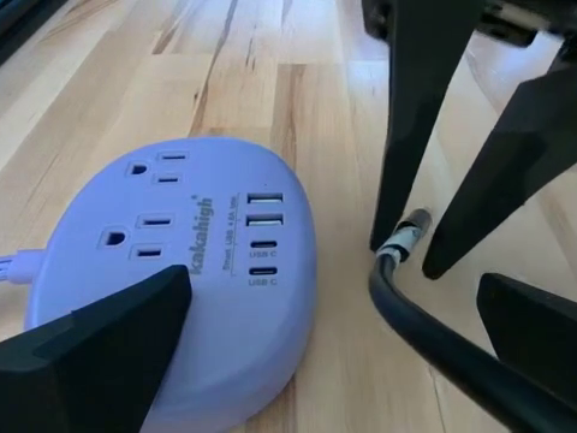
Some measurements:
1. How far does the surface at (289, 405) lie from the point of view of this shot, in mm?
124 millimetres
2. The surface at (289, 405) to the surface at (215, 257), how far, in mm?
53 millimetres
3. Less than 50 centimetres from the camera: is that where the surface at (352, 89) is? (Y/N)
Y
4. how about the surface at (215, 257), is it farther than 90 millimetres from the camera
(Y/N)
Y
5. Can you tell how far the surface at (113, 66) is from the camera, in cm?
26.9 centimetres
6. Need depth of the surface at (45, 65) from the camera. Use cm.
27.1 centimetres
